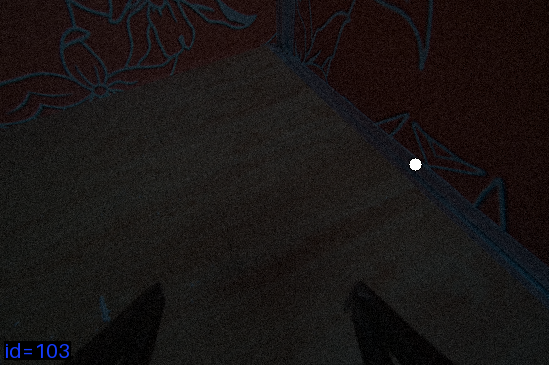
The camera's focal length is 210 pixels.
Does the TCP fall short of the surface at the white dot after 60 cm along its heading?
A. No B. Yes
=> A.
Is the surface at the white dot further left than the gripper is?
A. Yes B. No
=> B.
